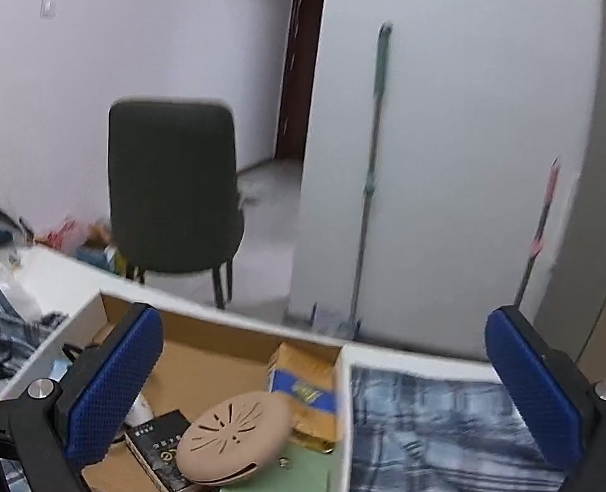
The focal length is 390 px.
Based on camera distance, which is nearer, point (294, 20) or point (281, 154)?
point (294, 20)

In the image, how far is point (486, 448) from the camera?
0.255 meters

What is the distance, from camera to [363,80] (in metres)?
1.171

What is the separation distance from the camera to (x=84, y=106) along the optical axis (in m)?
1.697

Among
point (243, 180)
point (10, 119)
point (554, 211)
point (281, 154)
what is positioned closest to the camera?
point (554, 211)

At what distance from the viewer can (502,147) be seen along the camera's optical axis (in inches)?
42.94

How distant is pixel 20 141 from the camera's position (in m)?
1.386

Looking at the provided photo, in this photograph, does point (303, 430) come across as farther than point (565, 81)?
No

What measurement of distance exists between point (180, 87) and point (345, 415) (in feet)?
8.597

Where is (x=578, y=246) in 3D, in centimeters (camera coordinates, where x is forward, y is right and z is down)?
(95.0, 82.8, 2.8)

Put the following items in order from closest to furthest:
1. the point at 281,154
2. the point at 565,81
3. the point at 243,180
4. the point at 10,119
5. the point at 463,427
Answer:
the point at 463,427, the point at 565,81, the point at 10,119, the point at 243,180, the point at 281,154

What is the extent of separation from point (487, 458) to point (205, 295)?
1682 mm

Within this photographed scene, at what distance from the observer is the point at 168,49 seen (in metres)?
2.152

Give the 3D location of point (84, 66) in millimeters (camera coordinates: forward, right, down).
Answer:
(1597, -1145, -880)

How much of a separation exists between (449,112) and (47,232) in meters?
1.928

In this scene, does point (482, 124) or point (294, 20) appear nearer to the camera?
point (482, 124)

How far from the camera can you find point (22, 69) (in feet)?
4.089

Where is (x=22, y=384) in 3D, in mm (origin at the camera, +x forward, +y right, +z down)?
(220, -210, 112)

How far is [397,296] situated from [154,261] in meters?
0.862

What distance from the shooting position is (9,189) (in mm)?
1393

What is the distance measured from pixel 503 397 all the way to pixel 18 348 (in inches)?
17.53

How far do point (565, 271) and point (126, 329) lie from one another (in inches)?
50.67

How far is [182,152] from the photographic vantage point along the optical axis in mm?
946
